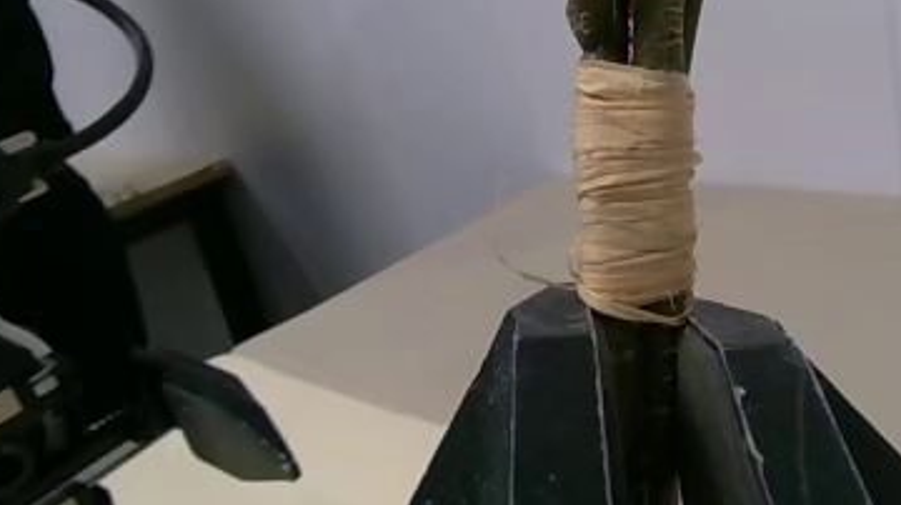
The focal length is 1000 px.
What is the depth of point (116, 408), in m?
0.281
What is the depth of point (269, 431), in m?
0.268
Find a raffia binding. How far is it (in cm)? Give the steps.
Pixel: (631, 186)
Endpoints: (636, 68), (636, 321)
Size in pixels = 321 - 68 = 253 px
Physical size: about 2.3 cm
Depth = focal length * physical size / size in pixels = 1000 * 2.3 / 253 = 9.1 cm
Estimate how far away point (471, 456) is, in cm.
7.0
